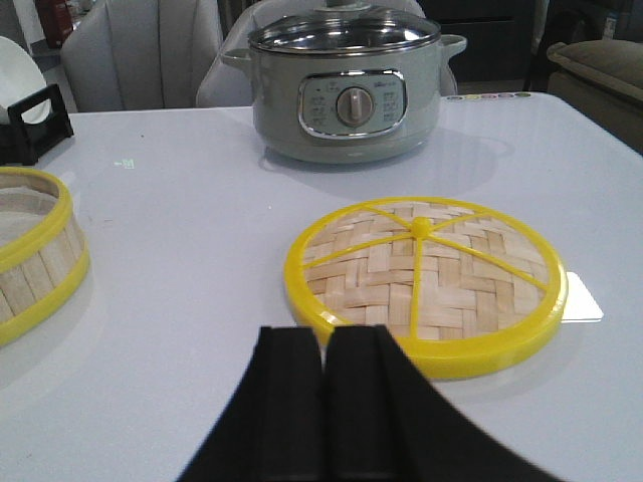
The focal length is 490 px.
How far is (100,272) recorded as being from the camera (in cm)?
43.9

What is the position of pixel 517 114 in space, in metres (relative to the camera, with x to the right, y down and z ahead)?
(0.302, -0.174, 0.754)

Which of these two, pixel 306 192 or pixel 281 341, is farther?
pixel 306 192

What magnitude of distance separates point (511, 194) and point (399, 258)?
0.227m

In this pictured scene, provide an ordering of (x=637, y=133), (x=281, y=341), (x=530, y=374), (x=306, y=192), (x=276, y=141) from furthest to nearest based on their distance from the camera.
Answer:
(x=637, y=133)
(x=276, y=141)
(x=306, y=192)
(x=530, y=374)
(x=281, y=341)

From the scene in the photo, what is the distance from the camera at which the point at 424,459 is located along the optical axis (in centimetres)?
6.9

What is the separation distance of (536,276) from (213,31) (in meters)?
1.224

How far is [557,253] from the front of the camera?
0.394 m

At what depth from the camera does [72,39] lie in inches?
55.04

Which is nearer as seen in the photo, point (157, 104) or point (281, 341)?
point (281, 341)

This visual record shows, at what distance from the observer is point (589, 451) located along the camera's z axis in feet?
0.885

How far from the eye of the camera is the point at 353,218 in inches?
17.55

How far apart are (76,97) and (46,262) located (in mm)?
1240

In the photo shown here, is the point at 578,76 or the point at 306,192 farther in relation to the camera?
the point at 578,76

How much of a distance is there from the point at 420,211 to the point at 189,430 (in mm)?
259

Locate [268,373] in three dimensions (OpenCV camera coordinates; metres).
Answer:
(-0.010, 0.028, 0.095)

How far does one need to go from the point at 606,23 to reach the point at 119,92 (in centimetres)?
156.9

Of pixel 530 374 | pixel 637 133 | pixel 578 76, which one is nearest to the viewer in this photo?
pixel 530 374

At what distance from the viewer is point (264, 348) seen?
0.342 ft

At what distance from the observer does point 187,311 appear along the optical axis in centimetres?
38.7

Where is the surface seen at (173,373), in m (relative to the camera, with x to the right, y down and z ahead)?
(-0.097, 0.096, 0.333)

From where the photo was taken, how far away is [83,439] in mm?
291

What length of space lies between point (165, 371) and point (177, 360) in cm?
1.1
